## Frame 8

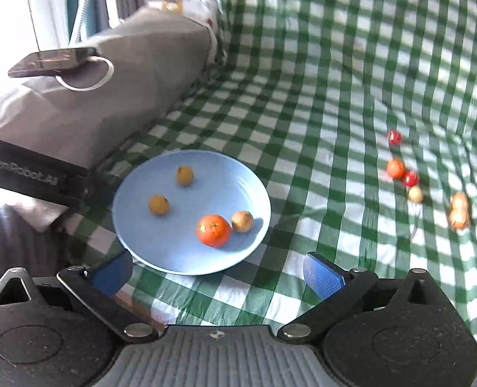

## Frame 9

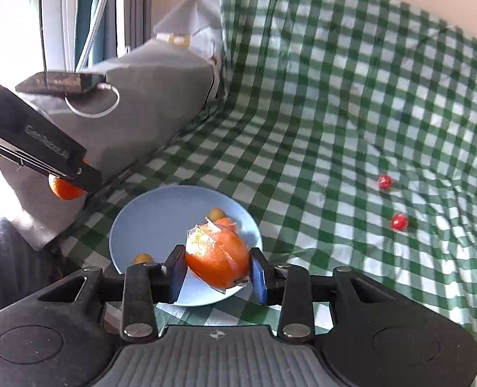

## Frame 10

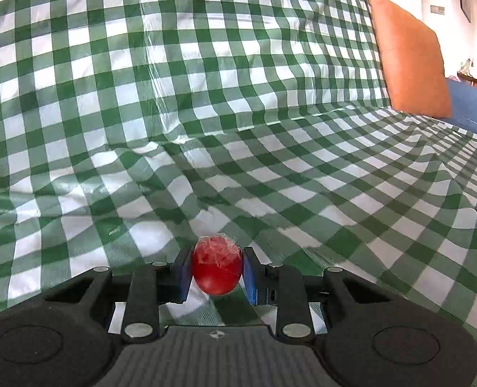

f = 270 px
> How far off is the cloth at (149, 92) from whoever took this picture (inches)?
14.6 inches
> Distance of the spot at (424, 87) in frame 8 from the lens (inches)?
20.8 inches
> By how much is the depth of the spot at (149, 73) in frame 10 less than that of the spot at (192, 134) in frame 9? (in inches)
8.5 inches
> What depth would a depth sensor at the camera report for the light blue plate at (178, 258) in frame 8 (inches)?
11.7 inches
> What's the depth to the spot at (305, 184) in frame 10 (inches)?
12.1 inches
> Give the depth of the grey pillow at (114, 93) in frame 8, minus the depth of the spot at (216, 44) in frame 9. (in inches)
-11.4 inches
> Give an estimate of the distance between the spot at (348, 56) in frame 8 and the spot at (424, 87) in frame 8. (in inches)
8.9 inches
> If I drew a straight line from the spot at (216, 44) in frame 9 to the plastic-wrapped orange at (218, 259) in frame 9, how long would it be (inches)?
26.6 inches
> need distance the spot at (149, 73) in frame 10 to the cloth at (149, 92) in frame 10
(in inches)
1.3 inches
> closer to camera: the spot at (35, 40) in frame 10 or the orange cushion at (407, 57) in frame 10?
The spot at (35, 40) in frame 10
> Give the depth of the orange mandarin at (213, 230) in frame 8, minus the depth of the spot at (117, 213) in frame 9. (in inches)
-2.7 inches
